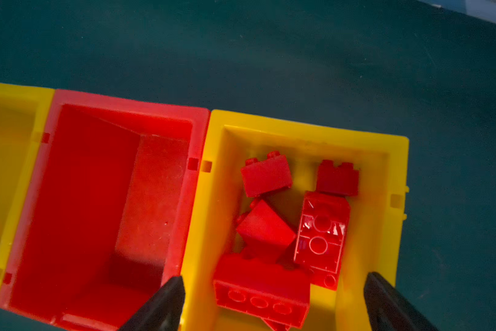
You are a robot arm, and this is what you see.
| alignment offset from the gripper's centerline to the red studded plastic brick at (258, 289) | 0.004 meters to the left, then 0.032 meters down |
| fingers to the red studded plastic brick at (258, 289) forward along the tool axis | 0.023 meters |
